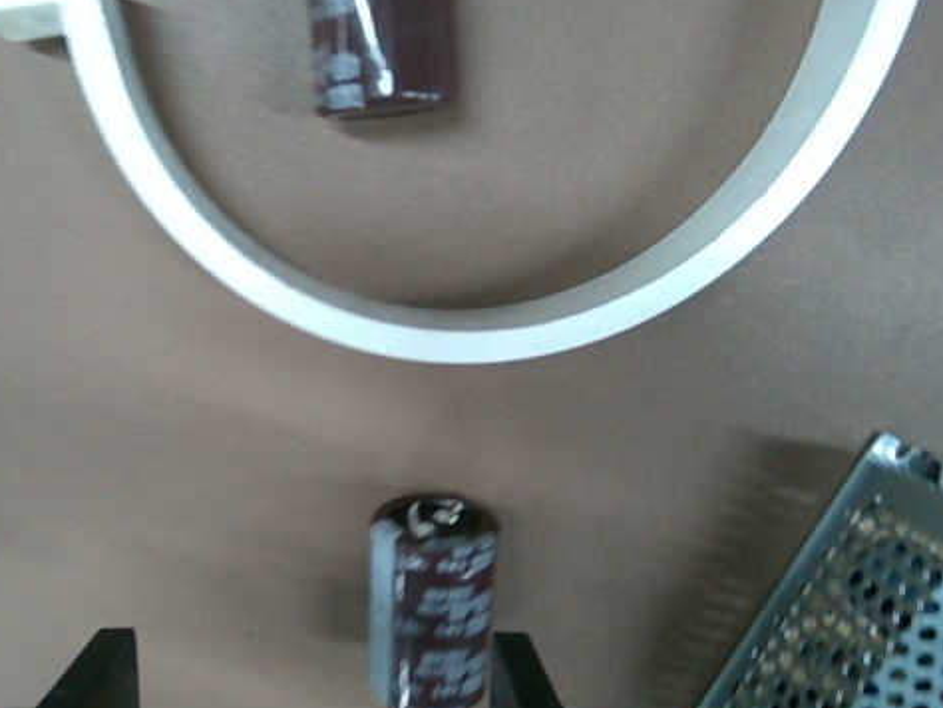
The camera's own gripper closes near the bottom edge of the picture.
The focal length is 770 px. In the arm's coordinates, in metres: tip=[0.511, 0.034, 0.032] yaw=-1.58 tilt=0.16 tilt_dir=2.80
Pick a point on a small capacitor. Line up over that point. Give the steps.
Small capacitor: pixel (434, 603)
Going straight down, the gripper lands at: (330, 591)
Gap right in the image ≈ 0.026 m
Gap up in the image ≈ 0.011 m
Image right, in the arm's axes = (cos(yaw), sin(yaw)) = (cos(-1.58), sin(-1.58)) = (-0.009, -1.000)
Image up, in the arm's axes = (-sin(yaw), cos(yaw)) = (1.000, -0.009)
Move = gap right × image right + gap up × image up = 0.026 × (-0.009, -1.000) + 0.011 × (1.000, -0.009) = (0.011, -0.026) m
Target = tip + move = (0.511, 0.034) + (0.011, -0.026) = (0.522, 0.008) m
Length of the move = √(0.011² + (-0.026)²) = 0.028 m
Lined up before the move (within 0.02 m)? 0.028 ≥ 0.02, so no
